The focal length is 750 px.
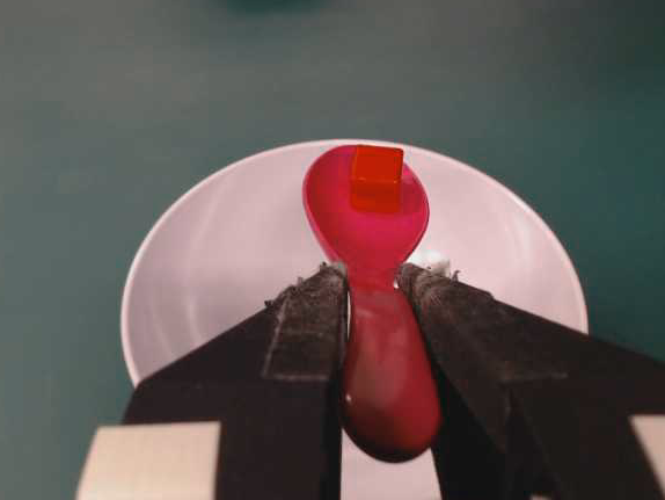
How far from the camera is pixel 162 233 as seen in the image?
0.28 metres

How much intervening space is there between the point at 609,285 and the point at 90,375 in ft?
0.77

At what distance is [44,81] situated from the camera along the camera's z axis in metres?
0.46

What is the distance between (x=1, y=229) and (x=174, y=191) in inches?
3.41

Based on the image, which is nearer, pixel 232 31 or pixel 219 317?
pixel 219 317

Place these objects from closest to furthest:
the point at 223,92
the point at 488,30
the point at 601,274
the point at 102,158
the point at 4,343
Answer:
the point at 4,343 → the point at 601,274 → the point at 102,158 → the point at 223,92 → the point at 488,30

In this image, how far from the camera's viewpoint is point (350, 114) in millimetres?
438

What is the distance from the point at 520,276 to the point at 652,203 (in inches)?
5.76

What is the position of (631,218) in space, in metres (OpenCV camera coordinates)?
(0.151, -0.016, 0.383)

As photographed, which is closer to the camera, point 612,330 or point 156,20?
point 612,330

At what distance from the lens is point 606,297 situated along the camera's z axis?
0.35m

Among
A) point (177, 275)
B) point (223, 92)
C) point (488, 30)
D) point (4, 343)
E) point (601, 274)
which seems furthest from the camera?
point (488, 30)

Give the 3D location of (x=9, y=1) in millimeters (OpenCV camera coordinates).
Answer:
(-223, -172, 518)

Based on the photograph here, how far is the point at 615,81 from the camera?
46.6 centimetres

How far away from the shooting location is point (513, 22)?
51.1cm

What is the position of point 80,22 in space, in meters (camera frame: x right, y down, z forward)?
(-0.169, -0.152, 0.502)

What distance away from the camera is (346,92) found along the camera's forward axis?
1.488 feet

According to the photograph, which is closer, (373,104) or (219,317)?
(219,317)

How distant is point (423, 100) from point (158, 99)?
0.515 ft

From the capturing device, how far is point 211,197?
0.30 meters

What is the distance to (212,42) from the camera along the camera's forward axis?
488mm

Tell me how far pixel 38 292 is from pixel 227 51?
21.2cm

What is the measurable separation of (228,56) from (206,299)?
229mm
